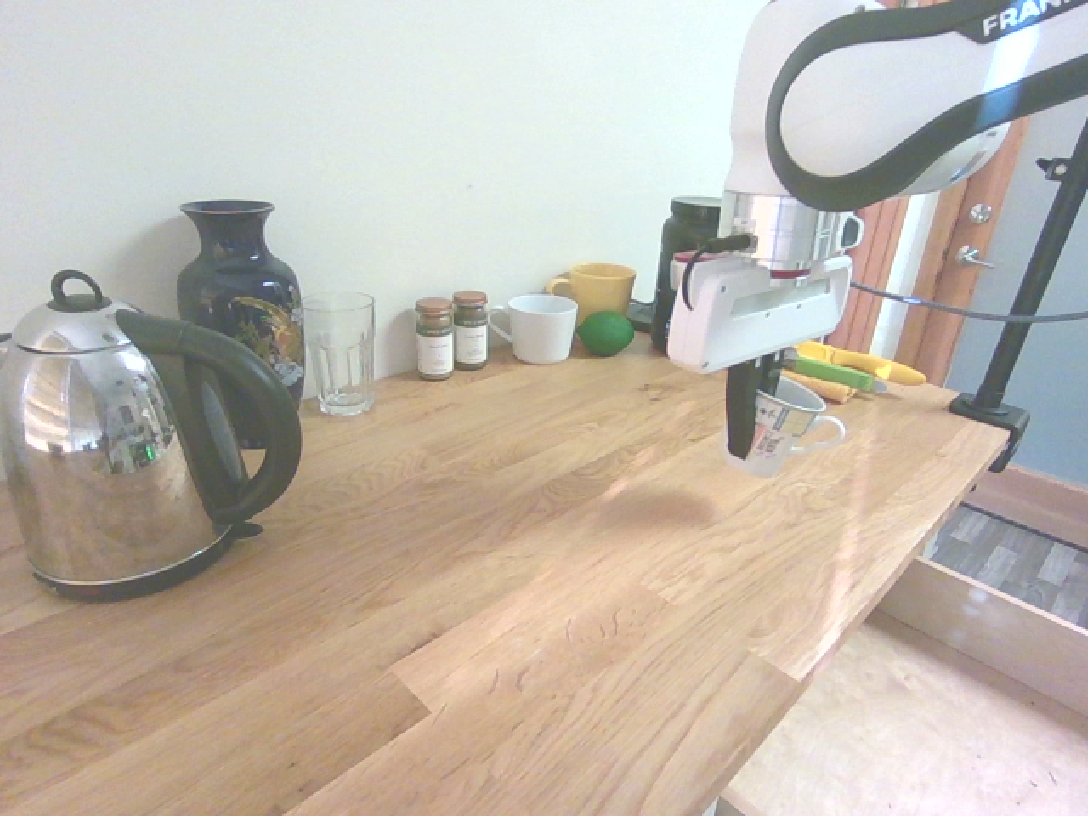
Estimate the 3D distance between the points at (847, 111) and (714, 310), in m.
0.162
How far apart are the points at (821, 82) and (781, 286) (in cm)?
19.7
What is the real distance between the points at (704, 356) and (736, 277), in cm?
6.1
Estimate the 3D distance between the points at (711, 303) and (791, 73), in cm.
15.5
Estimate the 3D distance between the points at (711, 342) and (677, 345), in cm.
2.6
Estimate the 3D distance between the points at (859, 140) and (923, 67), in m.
0.041
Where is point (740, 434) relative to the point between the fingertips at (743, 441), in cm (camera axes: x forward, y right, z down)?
-1.2, -0.7, -0.7
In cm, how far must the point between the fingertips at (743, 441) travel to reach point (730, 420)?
2.5
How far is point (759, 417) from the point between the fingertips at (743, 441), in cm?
2.9
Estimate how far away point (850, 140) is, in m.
0.350
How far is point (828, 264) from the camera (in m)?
0.538
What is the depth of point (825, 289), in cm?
56.8
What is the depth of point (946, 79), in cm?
32.2
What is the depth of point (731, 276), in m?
0.481
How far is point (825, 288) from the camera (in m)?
0.572
